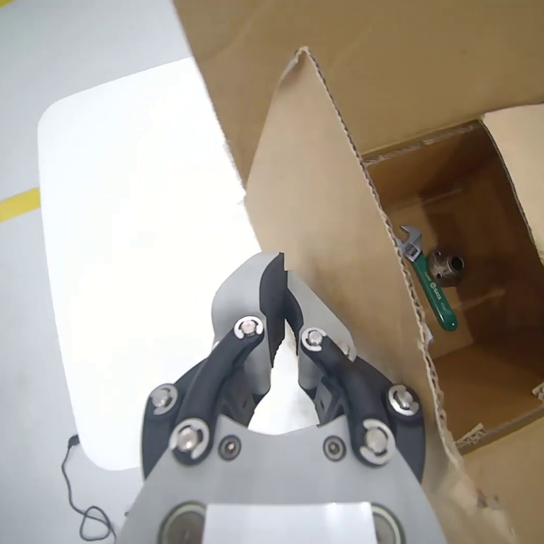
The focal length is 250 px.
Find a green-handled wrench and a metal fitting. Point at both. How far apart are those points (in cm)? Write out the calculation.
Green-handled wrench: pixel (430, 288), depth ≈ 32.6 cm
Metal fitting: pixel (445, 264), depth ≈ 31.1 cm
Gap across the image ≈ 3.3 cm
Depth gap = 32.6 - 31.1 = 1.5 cm
Distance = sqrt(gap across the image^2 + depth gap^2) = sqrt(3.3^2 + 1.5^2) = 3.6 cm
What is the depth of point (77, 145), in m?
0.371
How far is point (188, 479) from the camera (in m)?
0.054
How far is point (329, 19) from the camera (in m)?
0.128
